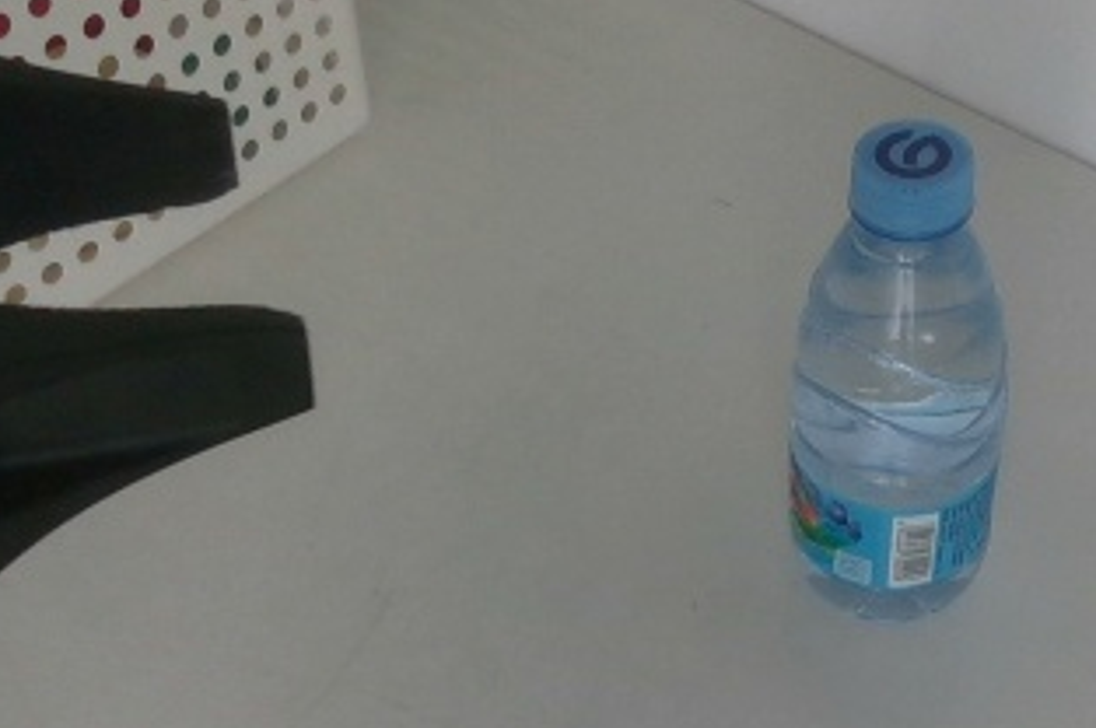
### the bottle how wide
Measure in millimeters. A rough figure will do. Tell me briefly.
Around 59 millimetres across.

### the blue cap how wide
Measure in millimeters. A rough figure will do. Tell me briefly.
Around 31 millimetres across.

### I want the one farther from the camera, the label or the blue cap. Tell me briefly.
the label

